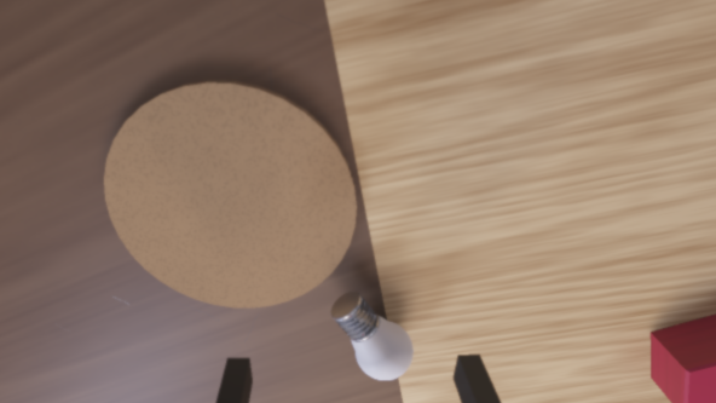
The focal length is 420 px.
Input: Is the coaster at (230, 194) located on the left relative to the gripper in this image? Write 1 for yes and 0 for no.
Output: 1
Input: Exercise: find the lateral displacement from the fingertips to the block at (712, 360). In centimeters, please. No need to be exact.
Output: Right by 14 cm.
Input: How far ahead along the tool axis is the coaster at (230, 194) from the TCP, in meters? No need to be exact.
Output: 0.03 m.
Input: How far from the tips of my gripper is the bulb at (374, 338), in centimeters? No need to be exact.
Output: 2 cm.
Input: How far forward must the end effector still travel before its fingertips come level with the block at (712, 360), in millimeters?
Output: 15 mm.
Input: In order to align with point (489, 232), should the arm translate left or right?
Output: Right.
